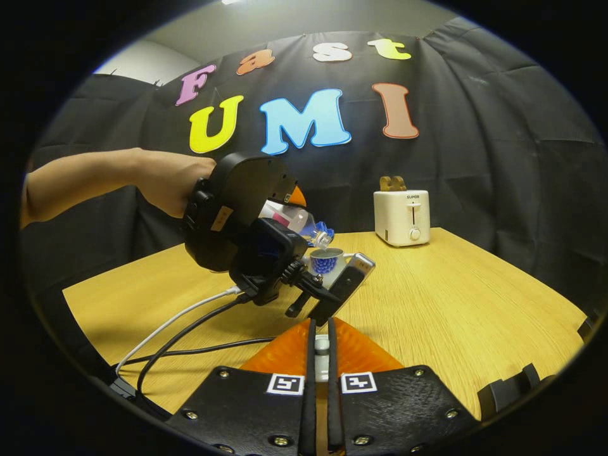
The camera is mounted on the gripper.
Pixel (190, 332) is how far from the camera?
211 mm

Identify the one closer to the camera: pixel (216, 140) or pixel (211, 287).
pixel (211, 287)

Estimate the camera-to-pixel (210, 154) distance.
744 mm

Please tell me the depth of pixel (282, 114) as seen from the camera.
692 mm

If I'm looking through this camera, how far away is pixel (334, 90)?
633 mm

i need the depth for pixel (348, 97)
629 mm

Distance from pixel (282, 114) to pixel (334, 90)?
243 mm

